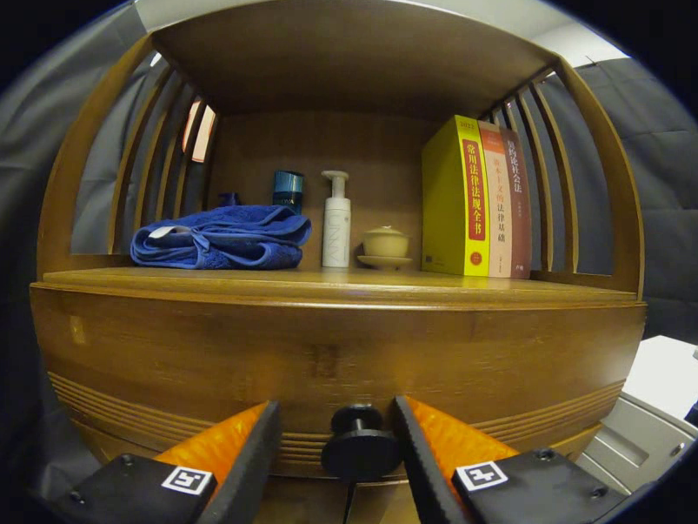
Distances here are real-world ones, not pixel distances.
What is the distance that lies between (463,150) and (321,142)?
28.4 centimetres

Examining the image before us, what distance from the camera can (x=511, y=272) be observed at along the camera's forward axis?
37.1 cm

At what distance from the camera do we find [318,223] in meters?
0.532

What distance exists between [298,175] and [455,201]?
0.280 meters

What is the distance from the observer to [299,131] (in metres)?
0.514

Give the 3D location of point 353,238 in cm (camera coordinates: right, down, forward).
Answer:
(0.8, -5.2, 53.7)

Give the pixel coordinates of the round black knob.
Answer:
(361,446)

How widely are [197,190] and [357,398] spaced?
52.6 centimetres

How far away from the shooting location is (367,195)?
1.740ft

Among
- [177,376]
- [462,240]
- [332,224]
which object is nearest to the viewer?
[177,376]

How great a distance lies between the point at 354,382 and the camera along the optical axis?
0.417 ft

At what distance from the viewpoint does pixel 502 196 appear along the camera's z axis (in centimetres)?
36.1

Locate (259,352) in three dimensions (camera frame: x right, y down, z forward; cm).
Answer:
(-4.2, 4.8, 12.3)

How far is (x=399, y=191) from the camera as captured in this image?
0.531 m

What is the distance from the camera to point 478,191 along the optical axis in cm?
35.9

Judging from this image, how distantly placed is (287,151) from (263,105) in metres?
0.144

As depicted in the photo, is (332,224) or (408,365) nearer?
(408,365)

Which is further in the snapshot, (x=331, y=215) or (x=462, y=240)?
(x=331, y=215)
